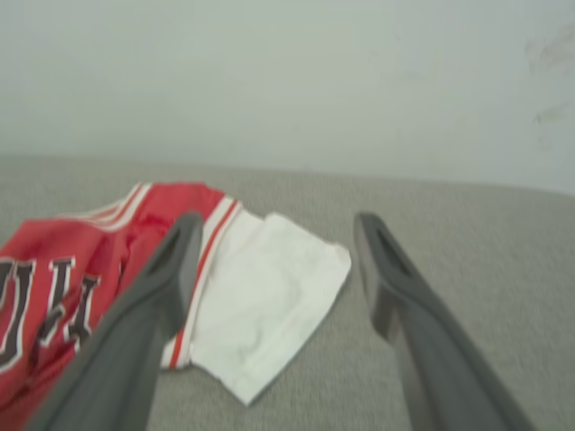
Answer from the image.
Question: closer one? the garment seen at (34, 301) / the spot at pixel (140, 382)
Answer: spot at pixel (140, 382)

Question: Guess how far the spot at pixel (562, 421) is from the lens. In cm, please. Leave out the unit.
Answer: 20.5

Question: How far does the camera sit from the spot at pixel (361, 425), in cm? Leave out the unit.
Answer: 19.9

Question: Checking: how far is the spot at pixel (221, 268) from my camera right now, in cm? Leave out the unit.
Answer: 28.2

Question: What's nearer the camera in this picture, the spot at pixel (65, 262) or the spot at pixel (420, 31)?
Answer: spot at pixel (65, 262)

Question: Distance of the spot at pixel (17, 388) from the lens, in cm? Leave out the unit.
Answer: 16.6

